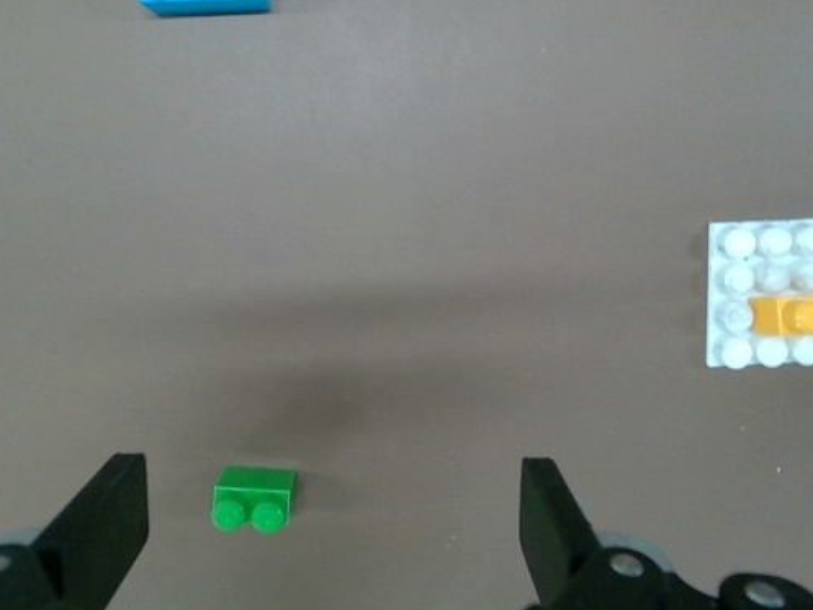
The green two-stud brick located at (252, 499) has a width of 6.5 cm.
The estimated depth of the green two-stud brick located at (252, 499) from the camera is 51.6 cm.
